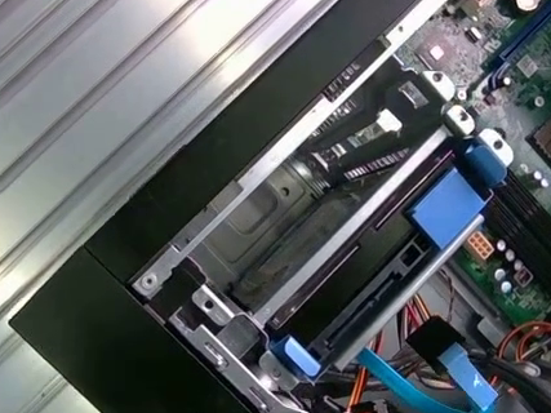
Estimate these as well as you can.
Measured in 3D, the distance from point [462, 40] to the drive cage at [241, 223] is 19.8 cm.
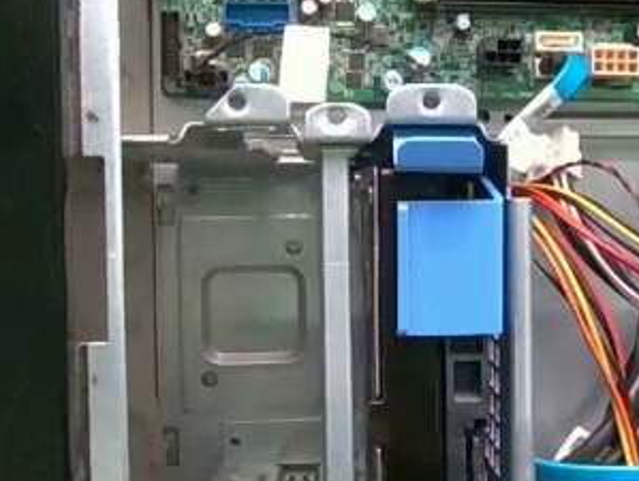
Measured in 3D, the distance from point [471, 360] to the grey metal drive cage at [259, 323] is 15.9 cm.
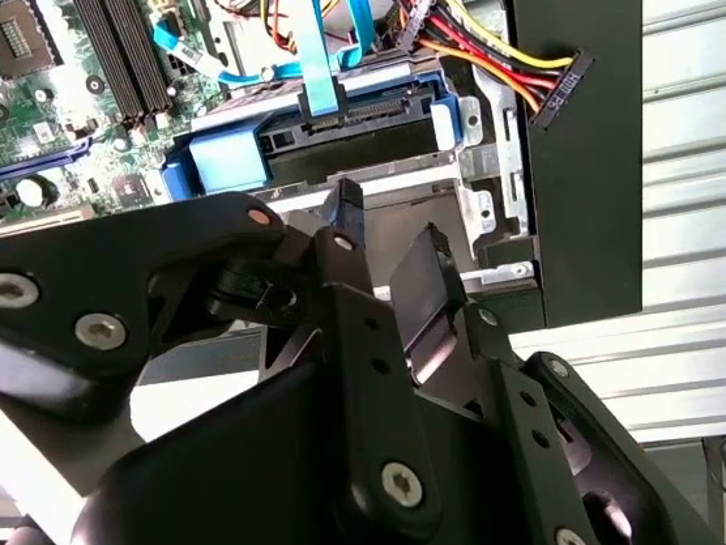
Measured in 3D, the distance from point [474, 77] to point [466, 50] is 1.2 cm.
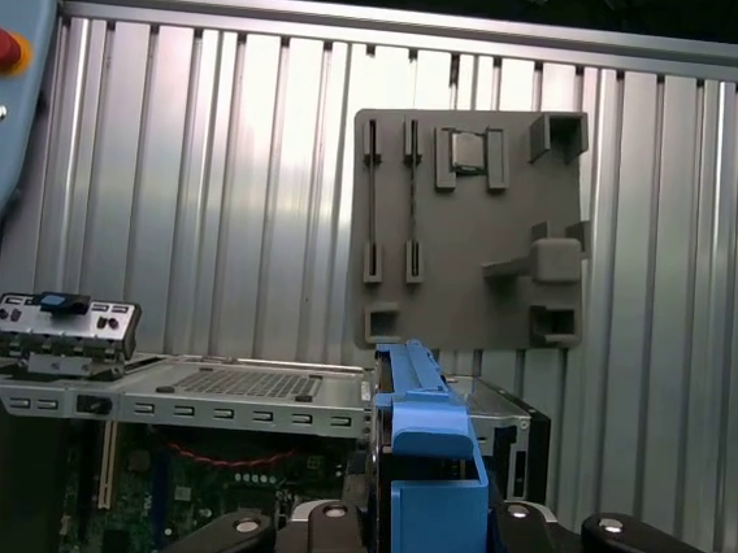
Measured in 3D, the distance from the grey plate at [470, 233] to point [113, 431] is 34.7 cm.
